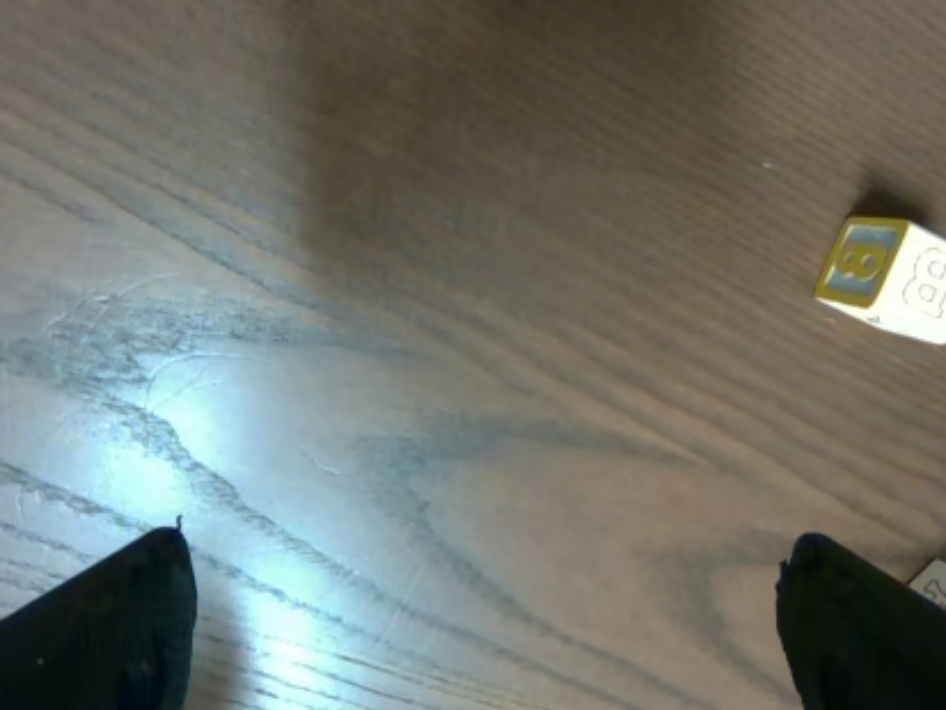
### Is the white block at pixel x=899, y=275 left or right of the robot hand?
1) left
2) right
2

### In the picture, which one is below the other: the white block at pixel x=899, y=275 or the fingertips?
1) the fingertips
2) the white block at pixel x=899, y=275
1

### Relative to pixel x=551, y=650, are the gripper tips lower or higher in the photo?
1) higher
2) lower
1

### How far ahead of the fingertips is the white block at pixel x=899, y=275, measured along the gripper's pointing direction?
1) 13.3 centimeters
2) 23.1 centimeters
1

